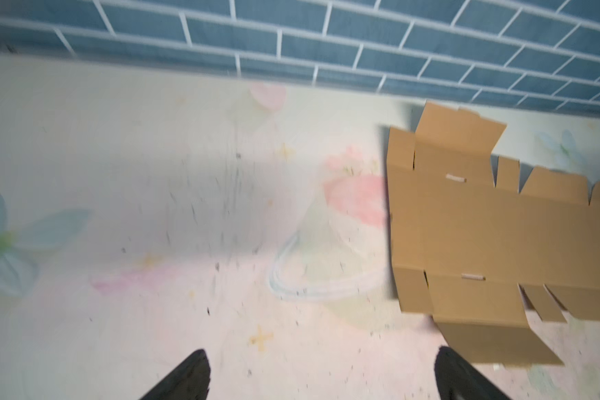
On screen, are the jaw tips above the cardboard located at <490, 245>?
No.
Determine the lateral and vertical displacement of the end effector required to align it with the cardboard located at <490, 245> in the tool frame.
It's 26 cm to the right and 9 cm down in the gripper's frame.
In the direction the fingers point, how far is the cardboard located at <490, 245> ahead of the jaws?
Estimated 23 cm.
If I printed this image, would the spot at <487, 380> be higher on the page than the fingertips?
No.
